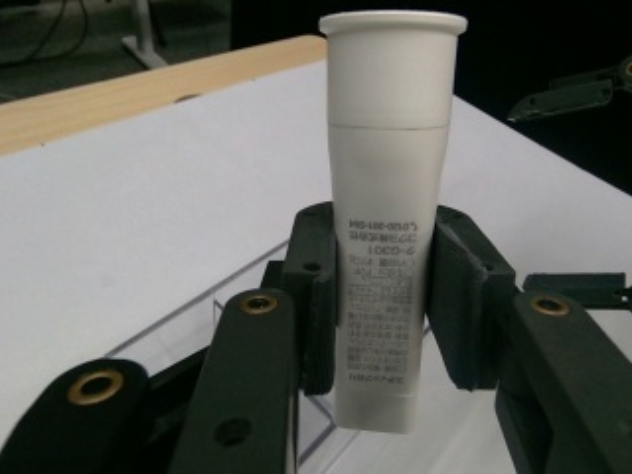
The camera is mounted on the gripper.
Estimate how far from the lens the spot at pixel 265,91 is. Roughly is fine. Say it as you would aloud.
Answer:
Forty-three centimetres
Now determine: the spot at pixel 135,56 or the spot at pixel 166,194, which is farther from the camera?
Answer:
The spot at pixel 135,56
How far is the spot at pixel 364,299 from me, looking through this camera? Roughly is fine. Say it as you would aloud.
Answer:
Ten centimetres
